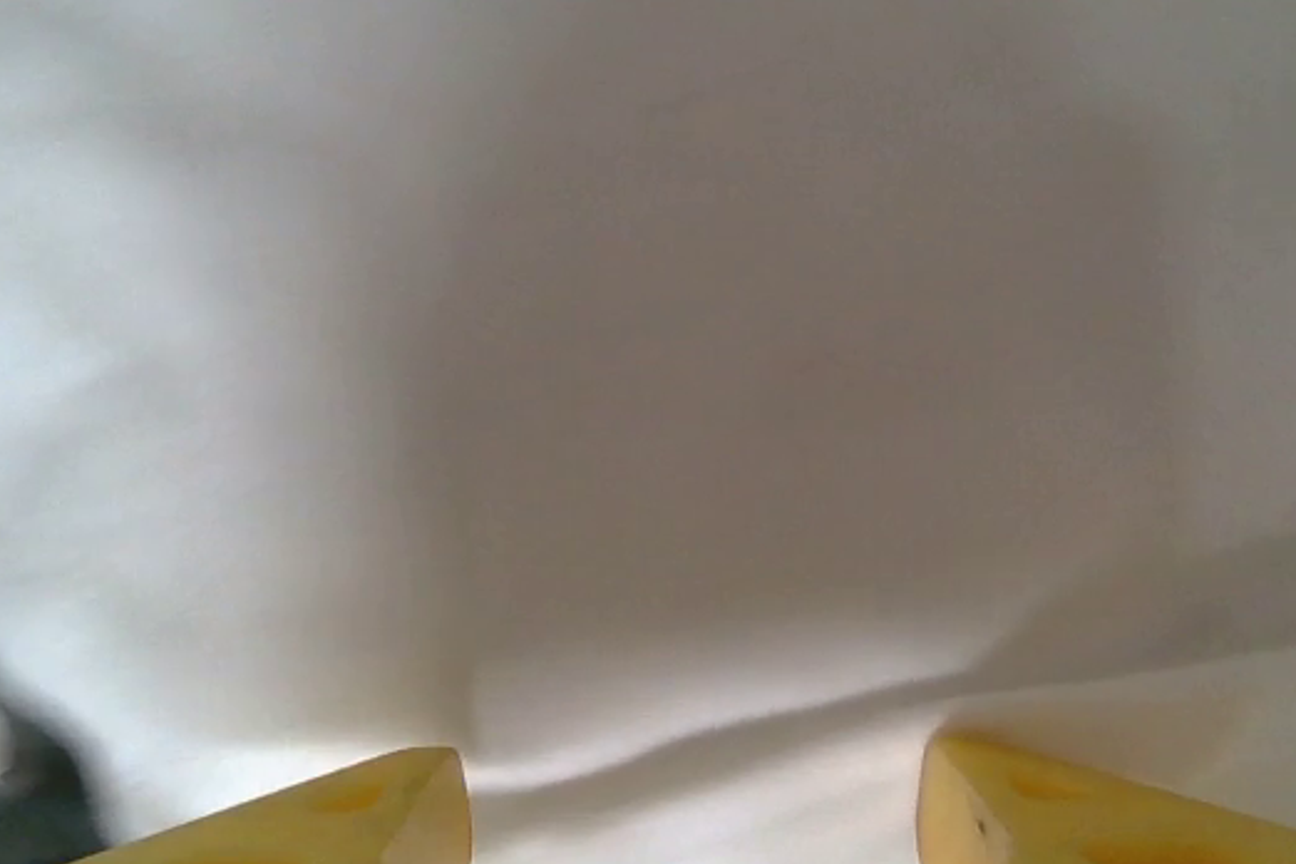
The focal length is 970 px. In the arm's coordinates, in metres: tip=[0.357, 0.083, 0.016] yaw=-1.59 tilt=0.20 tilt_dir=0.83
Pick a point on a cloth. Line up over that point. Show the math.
Cloth: at (656, 319)
Where the gripper would land: (702, 753)
Offset right in the picture ≈ -0.004 m
Offset up in the picture ≈ 0.045 m
Picture right, in the arm's axes = (cos(yaw), sin(yaw)) = (cos(-1.59), sin(-1.59)) = (-0.019, -1.000)
Picture up, in the arm's axes = (-sin(yaw), cos(yaw)) = (1.000, -0.019)
Move = offset right · picture right + offset up · picture up = -0.004 · (-0.019, -1.000) + 0.045 · (1.000, -0.019) = (0.045, 0.003) m
New position = tip + move = (0.357, 0.083) + (0.045, 0.003) = (0.402, 0.086) m
Distance to move = √(0.045² + 0.003²) = 0.045 m
Lined up before moving (within 0.02 m)? 0.045 ≥ 0.02, so no
